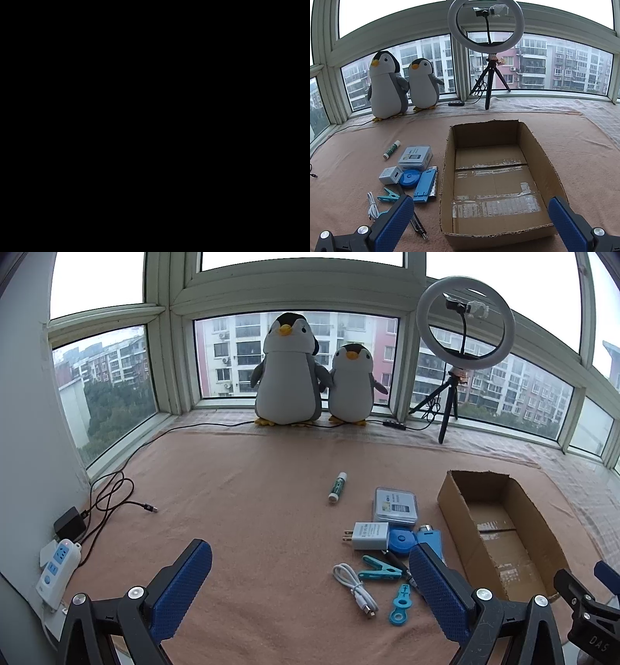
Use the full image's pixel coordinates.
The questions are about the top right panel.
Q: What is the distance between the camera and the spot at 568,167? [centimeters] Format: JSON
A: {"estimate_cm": 29.2}
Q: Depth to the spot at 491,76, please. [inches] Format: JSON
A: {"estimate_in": 23.4}
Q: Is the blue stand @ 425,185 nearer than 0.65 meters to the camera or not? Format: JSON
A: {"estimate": true}
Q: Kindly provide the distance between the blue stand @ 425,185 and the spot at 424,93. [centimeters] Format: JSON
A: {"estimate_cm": 43.7}
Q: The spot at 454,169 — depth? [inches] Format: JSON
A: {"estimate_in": 12.7}
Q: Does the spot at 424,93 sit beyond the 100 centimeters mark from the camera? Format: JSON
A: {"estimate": false}
